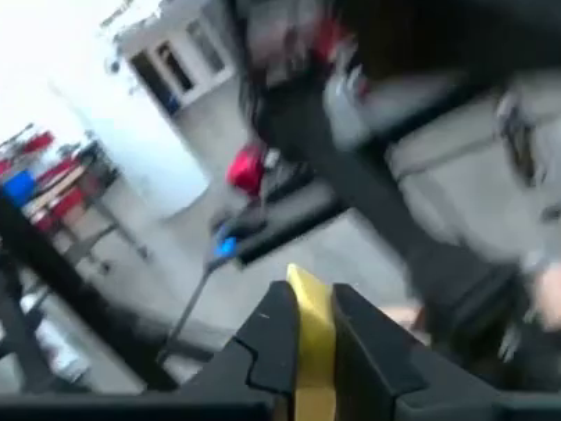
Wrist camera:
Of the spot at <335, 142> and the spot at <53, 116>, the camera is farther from the spot at <53, 116>.
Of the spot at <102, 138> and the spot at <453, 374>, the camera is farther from the spot at <102, 138>.
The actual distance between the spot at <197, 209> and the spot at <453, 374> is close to 4.34 meters.
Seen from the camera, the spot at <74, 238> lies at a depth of 4.00 meters.
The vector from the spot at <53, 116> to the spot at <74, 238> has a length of 1.10 meters.
